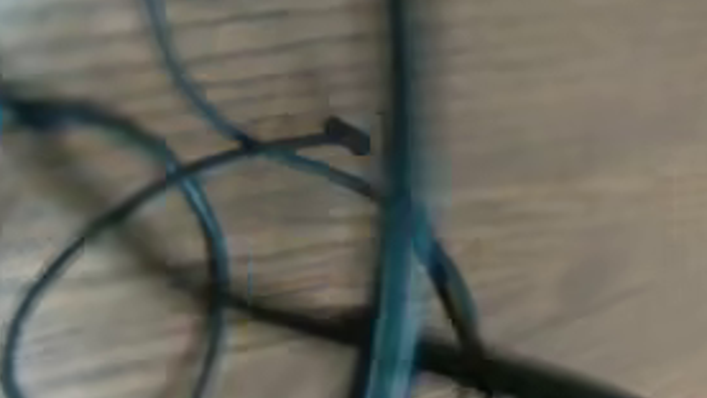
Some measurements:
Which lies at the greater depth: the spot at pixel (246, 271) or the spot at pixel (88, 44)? The spot at pixel (246, 271).
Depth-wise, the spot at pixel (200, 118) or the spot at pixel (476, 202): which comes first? The spot at pixel (200, 118).
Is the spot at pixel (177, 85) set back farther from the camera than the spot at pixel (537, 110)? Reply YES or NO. NO.
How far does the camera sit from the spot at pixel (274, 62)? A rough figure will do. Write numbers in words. Twenty-six centimetres.
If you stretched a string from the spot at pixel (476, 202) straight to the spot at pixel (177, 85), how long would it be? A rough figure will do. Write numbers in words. Fifteen centimetres.
